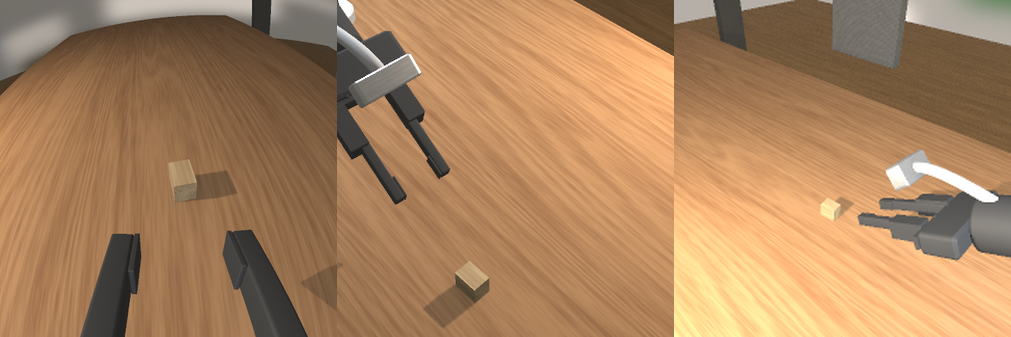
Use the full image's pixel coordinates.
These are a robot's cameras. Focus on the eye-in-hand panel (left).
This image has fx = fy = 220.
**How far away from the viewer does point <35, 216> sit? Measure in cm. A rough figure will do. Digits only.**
20

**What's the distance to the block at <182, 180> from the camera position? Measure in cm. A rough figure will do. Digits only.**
19

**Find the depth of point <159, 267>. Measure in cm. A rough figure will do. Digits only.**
16

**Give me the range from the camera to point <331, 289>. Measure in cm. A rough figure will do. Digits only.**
13

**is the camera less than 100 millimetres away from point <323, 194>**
Nope.

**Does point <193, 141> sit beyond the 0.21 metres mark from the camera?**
Yep.

